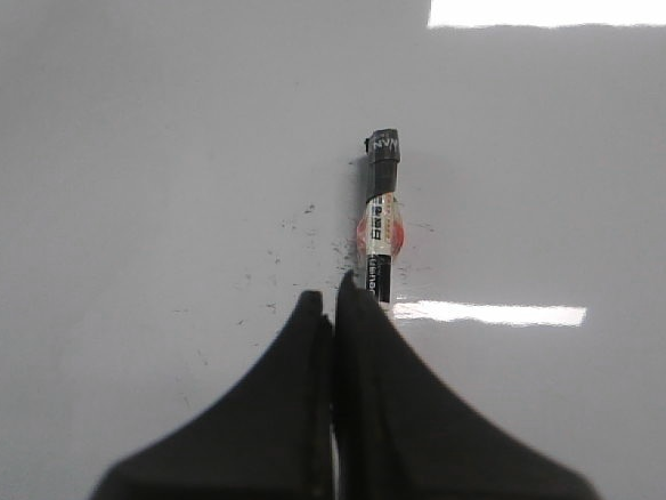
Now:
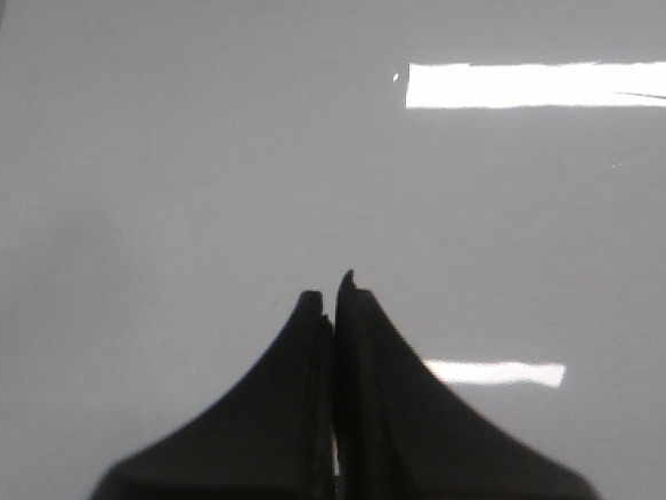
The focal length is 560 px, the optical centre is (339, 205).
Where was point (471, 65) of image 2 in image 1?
out of view
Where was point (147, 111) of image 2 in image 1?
out of view
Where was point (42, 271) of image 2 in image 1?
[29, 46]
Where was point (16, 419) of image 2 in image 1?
[2, 201]
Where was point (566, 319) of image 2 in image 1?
[642, 96]
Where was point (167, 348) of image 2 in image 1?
[172, 128]
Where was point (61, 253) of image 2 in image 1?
[49, 28]
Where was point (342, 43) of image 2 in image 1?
out of view
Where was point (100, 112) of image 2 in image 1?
out of view
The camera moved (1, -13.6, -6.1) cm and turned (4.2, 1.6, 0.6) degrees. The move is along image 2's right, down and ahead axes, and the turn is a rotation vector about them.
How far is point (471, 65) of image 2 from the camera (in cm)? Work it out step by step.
Same point in image 1: out of view, so can't triangulate
Depth: about 51.2 cm
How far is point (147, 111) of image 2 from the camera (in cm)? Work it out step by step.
Same point in image 1: out of view, so can't triangulate
Depth: about 51.1 cm
